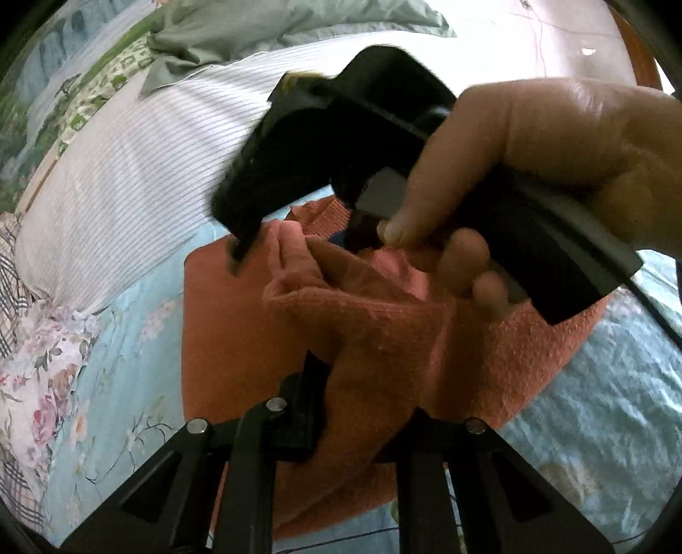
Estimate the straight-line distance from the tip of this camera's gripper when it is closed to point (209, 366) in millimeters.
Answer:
86

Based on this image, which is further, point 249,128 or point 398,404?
point 249,128

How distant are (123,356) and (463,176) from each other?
411 mm

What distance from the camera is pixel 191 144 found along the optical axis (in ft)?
1.098

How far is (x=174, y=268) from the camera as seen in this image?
0.369 metres

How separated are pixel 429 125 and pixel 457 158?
0.084 feet

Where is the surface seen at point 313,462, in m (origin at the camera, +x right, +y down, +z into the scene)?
(-0.007, 0.059, 0.073)

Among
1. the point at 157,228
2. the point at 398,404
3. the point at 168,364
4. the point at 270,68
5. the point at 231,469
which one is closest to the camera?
the point at 231,469

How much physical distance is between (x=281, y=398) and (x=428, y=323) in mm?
56

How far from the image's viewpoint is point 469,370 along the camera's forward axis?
0.114 m

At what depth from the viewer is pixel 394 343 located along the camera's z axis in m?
0.078

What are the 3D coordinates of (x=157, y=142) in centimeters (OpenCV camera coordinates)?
(-29.0, -23.3, 30.9)

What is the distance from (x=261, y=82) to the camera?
0.324 meters

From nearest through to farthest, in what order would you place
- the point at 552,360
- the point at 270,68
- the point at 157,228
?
the point at 552,360 → the point at 270,68 → the point at 157,228

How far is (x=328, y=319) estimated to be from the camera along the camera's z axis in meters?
0.088

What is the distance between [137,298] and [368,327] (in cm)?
45.2

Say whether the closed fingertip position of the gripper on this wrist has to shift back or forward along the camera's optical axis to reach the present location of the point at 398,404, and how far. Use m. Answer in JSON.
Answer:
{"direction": "back", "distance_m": 0.055}

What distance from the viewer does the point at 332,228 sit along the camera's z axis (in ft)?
0.886

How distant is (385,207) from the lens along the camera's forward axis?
96mm

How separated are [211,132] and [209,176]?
75mm

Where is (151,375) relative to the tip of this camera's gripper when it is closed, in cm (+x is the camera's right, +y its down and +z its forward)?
(-20.2, 6.4, 9.6)

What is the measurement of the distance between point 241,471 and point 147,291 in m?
0.428

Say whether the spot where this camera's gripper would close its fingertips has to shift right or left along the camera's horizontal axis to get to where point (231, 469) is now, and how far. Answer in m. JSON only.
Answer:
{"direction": "left", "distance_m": 0.026}

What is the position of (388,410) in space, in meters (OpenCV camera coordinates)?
(0.016, 0.039, 0.075)

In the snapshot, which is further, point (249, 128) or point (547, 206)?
point (249, 128)

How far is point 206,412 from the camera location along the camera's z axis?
0.129 m

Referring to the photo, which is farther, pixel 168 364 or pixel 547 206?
pixel 168 364
